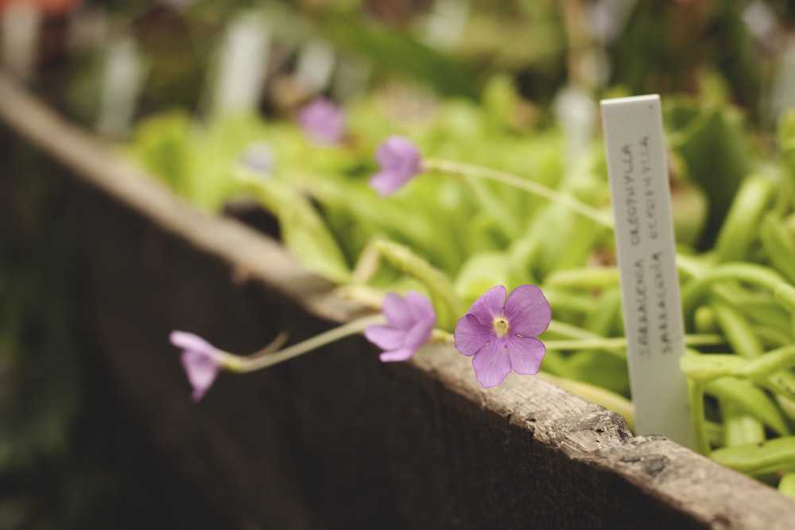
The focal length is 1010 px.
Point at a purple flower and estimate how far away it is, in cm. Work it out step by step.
Location: (504, 333)
Endpoints: (475, 374), (537, 288)
Size in the image = sqrt((537 - 475)**2 + (374 - 288)**2) = 106 px
Actual size ~ 2.8 cm
Distance from the camera = focal length * actual size / size in the image = 1010 * 2.8 / 106 = 26.7 cm
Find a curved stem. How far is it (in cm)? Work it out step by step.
Location: (303, 346)
Endpoints: (231, 369), (384, 319)
Size in the image = sqrt((384 - 231)**2 + (369 - 319)**2) = 161 px
Actual size ~ 5.2 cm
Distance from the camera = focal length * actual size / size in the image = 1010 * 5.2 / 161 = 32.6 cm
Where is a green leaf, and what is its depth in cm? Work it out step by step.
Location: (300, 226)
Endpoints: (242, 171), (347, 281)
Size in the image = sqrt((347 - 242)**2 + (281 - 171)**2) = 152 px
Actual size ~ 6.1 cm
Distance from the camera = focal length * actual size / size in the image = 1010 * 6.1 / 152 = 40.5 cm
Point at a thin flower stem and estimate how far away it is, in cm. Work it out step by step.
Location: (522, 186)
Endpoints: (425, 159), (611, 218)
Size in the image = sqrt((611 - 425)**2 + (218 - 159)**2) = 195 px
Actual size ~ 6.6 cm
Distance from the camera = focal length * actual size / size in the image = 1010 * 6.6 / 195 = 34.2 cm
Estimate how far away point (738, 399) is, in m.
0.290
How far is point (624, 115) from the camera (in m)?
0.273
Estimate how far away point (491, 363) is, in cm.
26.1
